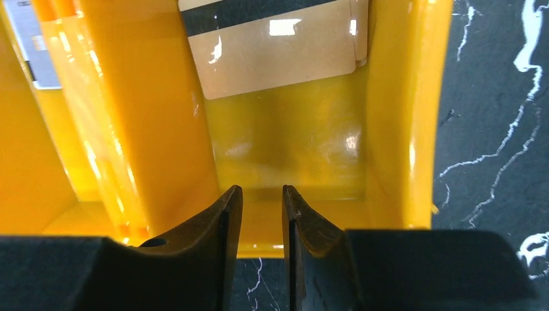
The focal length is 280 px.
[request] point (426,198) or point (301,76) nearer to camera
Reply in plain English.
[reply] Between point (426,198) and point (301,76), the lens is nearest to point (426,198).
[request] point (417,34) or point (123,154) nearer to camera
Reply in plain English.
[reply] Between point (417,34) and point (123,154), the lens is nearest to point (417,34).
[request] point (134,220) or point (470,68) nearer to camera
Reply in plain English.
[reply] Between point (134,220) and point (470,68), the lens is nearest to point (134,220).
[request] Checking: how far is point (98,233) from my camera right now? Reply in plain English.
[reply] From where the picture was taken, point (98,233) is about 189 mm away.
